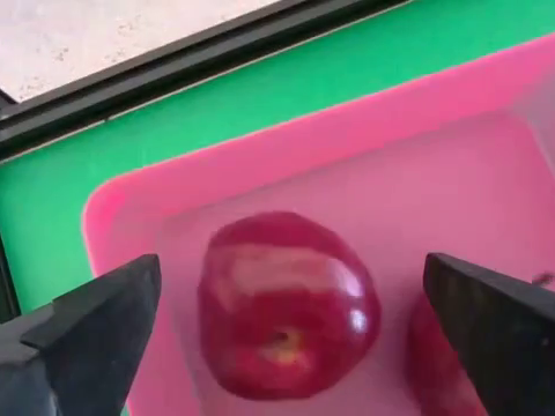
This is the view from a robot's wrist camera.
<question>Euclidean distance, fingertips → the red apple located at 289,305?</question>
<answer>Around 4.0 cm, I'd say.</answer>
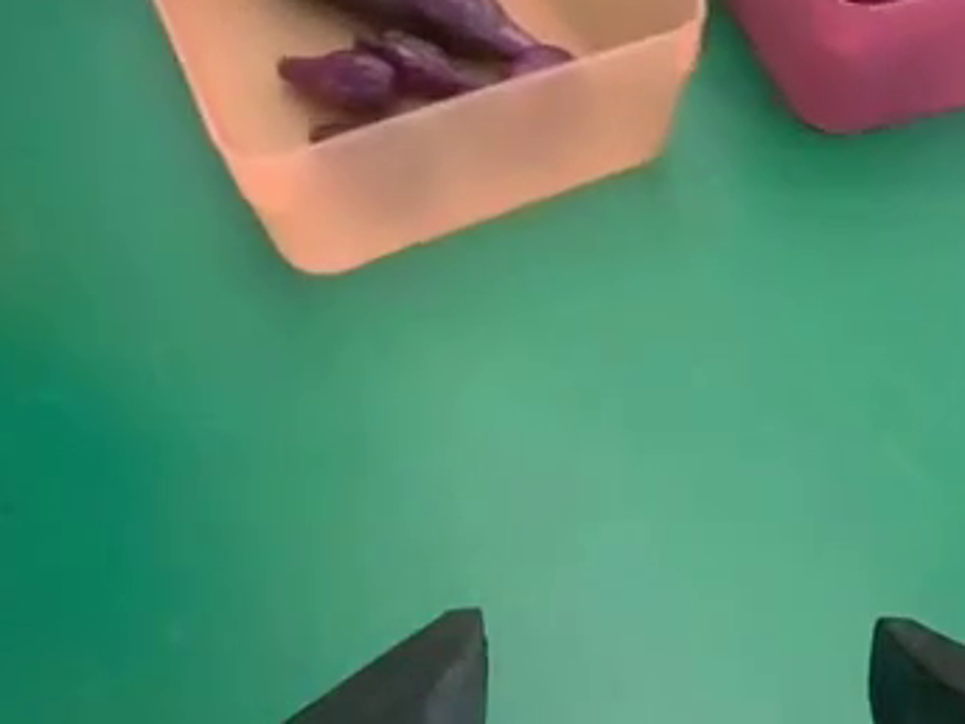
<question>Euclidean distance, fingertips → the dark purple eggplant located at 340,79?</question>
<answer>Around 35.8 cm, I'd say.</answer>
